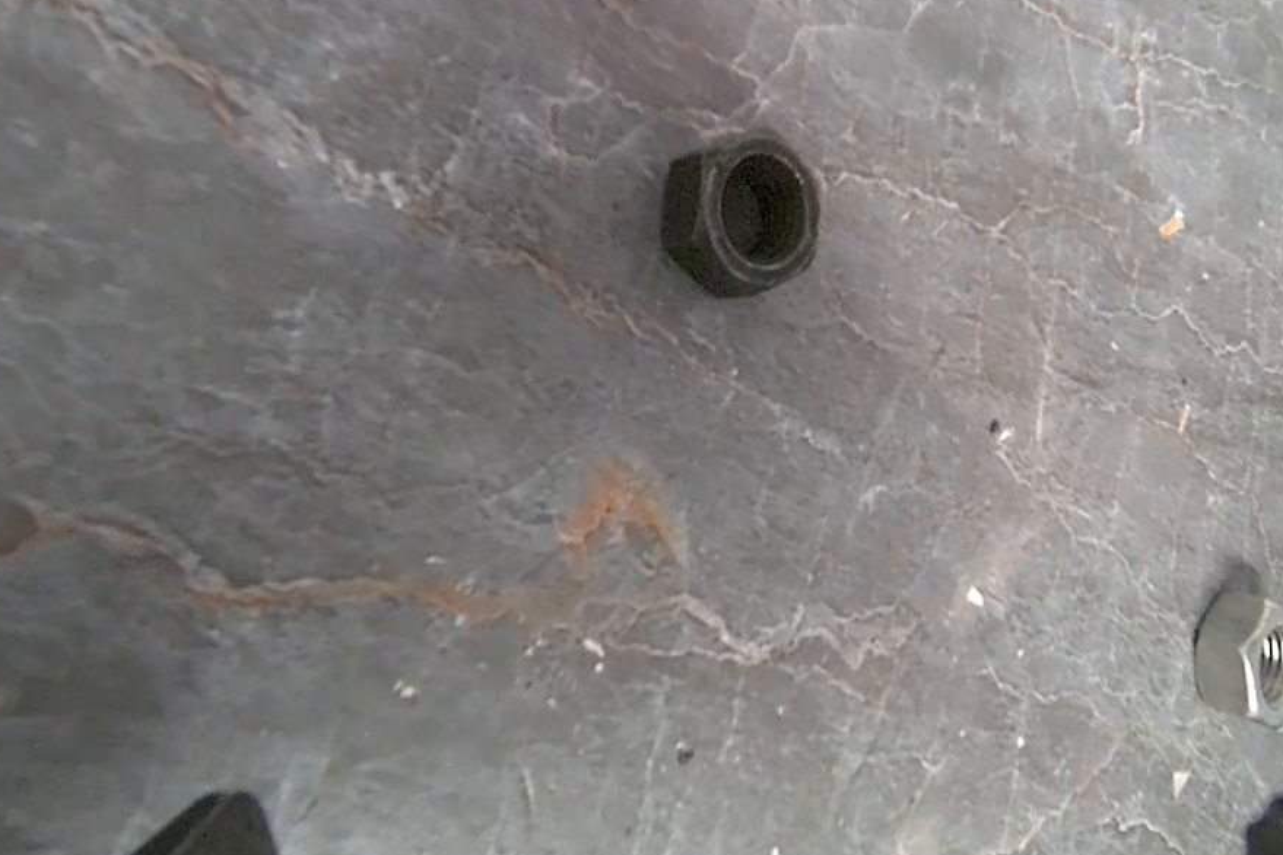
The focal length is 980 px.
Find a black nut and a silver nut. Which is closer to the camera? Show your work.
Black nut: at (739, 219), depth ≈ 14.4 cm
Silver nut: at (1257, 654), depth ≈ 20.8 cm
Comparison: 14.4 < 20.8
Answer: black nut
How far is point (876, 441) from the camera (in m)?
0.166
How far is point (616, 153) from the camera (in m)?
0.141
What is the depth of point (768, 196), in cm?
14.5
